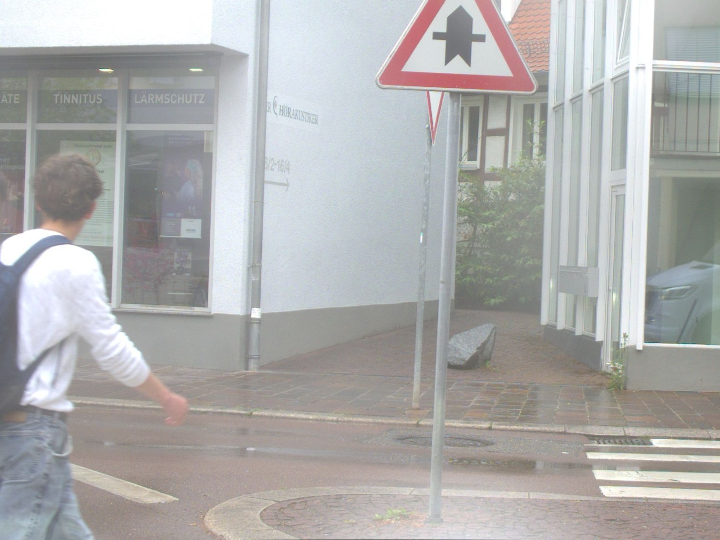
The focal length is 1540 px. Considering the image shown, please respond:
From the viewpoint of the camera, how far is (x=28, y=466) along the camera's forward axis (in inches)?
178

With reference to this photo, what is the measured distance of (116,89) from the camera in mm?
18493

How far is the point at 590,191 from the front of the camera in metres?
19.8

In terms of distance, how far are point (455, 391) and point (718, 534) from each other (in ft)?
24.5

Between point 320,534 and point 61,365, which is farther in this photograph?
point 320,534

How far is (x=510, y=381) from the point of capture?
1664 centimetres

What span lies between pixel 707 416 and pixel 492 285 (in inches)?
458

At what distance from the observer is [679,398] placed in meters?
15.8

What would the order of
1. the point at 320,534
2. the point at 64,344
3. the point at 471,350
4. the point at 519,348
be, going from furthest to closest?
the point at 519,348, the point at 471,350, the point at 320,534, the point at 64,344

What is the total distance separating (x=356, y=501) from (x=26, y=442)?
4.50m

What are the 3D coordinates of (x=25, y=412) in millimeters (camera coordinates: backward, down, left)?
(-4529, 416, 980)

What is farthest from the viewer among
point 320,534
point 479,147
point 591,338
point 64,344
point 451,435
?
point 479,147

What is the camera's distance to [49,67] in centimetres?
1706

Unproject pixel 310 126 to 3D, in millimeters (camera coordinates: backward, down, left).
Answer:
(-18079, -1672, 576)

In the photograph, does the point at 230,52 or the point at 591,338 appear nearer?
the point at 230,52

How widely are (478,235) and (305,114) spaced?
10086 mm

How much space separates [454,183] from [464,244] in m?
1.19

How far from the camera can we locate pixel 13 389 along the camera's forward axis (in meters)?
4.54

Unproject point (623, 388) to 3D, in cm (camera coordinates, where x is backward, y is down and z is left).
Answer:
(-1610, 123, -275)

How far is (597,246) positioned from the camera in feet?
60.9

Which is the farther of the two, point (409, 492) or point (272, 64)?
point (272, 64)

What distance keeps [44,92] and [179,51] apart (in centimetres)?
204

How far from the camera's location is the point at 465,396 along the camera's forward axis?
15302 mm
